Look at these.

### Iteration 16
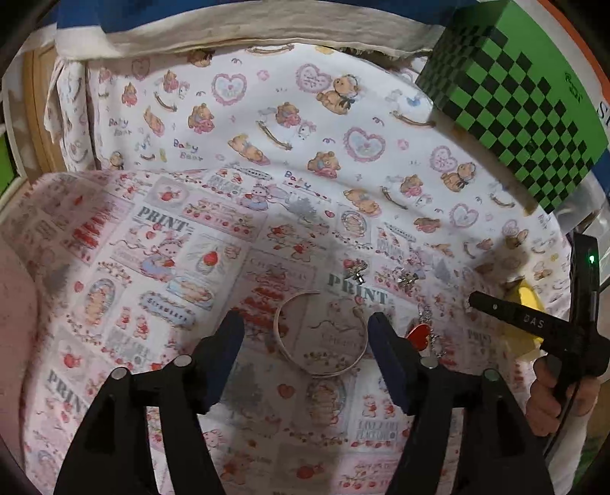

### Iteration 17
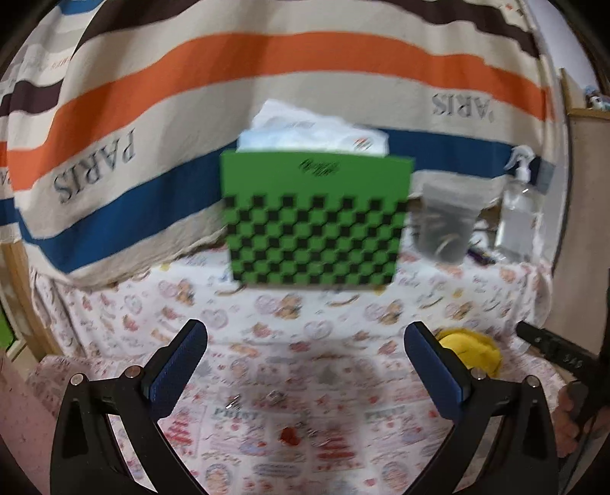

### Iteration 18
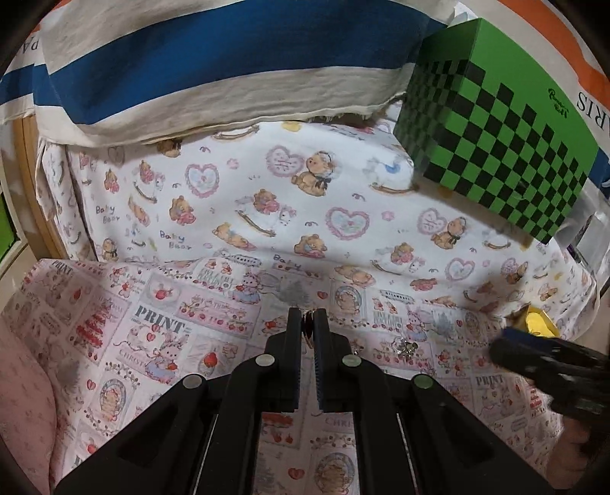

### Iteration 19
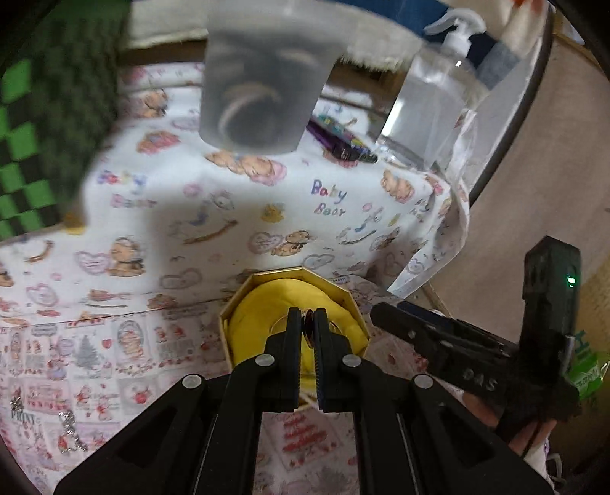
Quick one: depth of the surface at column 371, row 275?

315 mm.

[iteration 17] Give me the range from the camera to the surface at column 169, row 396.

65 mm.

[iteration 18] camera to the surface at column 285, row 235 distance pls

212 mm.

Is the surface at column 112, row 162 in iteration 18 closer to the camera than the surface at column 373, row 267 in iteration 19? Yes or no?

Yes.

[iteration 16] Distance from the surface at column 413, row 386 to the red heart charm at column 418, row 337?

123 mm.

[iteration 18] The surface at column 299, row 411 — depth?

138 mm.

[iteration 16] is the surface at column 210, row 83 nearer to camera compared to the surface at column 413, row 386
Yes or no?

No.

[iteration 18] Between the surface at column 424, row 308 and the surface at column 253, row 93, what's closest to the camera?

The surface at column 253, row 93.

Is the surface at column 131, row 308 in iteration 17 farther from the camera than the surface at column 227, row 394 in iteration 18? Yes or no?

Yes.

